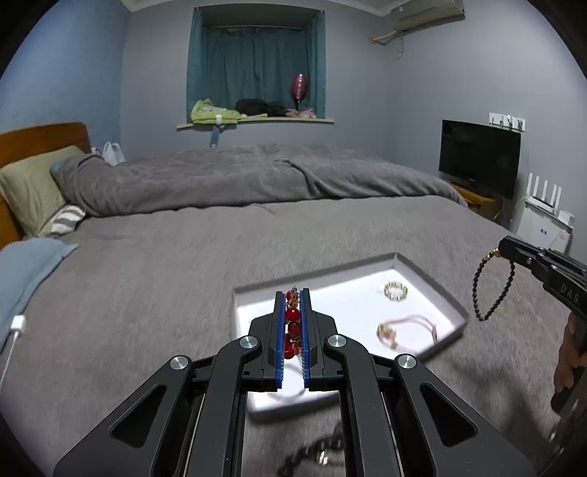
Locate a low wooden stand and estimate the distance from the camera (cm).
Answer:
[473, 200], 109.9 cm

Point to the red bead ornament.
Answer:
[292,314]

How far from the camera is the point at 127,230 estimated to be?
563mm

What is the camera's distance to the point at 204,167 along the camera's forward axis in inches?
34.58

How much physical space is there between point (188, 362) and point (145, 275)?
41.2 centimetres

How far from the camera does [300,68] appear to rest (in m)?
2.284

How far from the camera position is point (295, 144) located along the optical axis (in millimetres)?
1307

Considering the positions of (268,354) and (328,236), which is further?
(328,236)

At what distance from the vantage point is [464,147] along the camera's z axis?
1.200 metres

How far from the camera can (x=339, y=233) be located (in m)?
0.542

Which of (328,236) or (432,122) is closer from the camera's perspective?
(328,236)

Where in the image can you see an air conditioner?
[425,11]

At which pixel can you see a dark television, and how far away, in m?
(479,161), 1.101 m

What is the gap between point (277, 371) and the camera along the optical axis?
0.068m

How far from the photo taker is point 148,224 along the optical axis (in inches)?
23.71

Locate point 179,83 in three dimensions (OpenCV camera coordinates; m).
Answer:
(-1.099, -1.542, 1.585)

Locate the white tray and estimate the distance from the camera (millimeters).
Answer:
(356, 299), 330 millimeters

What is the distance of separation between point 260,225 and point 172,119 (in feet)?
6.417

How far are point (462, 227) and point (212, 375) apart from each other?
0.755 m

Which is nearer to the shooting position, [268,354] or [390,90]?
[268,354]

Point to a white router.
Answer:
(542, 201)

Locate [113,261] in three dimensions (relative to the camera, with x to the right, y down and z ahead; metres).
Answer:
(-0.430, 0.045, 0.414)

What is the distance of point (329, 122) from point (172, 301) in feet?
7.816
